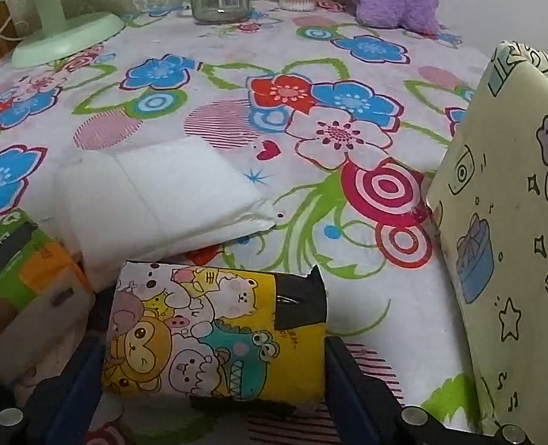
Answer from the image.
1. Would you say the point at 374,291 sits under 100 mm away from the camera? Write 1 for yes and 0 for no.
0
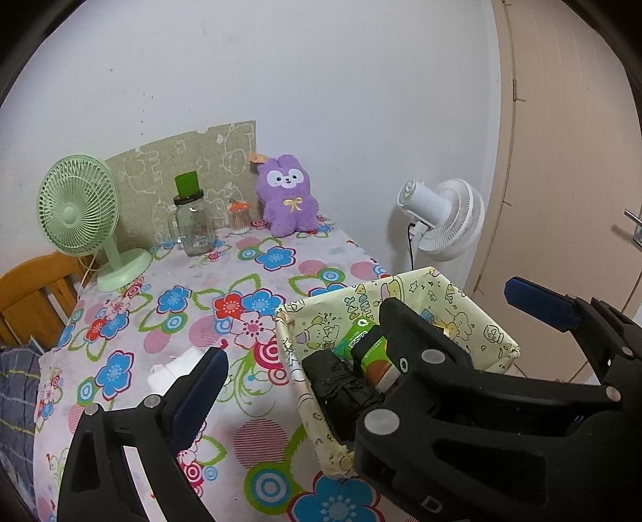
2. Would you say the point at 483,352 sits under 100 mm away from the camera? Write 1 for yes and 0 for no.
0
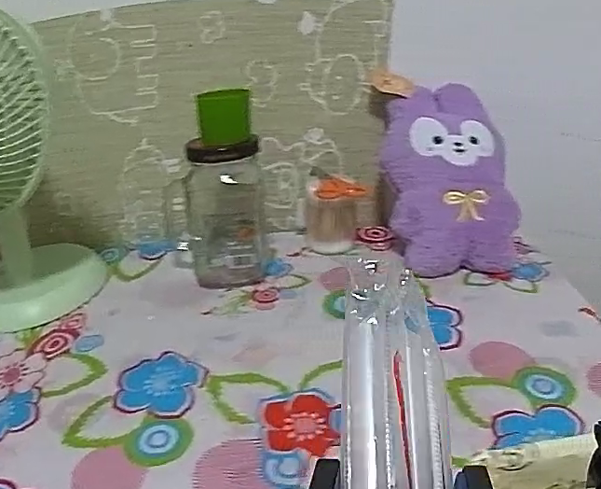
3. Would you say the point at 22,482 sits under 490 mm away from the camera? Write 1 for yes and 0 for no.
1
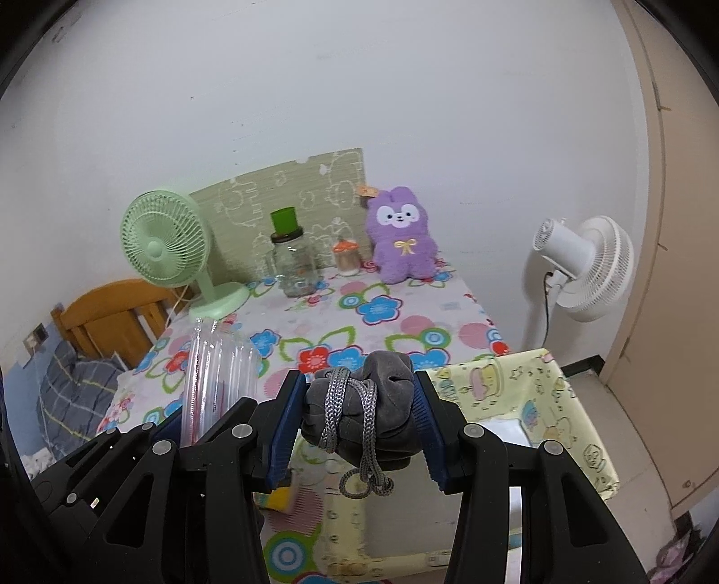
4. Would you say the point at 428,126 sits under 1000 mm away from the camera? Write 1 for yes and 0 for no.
1
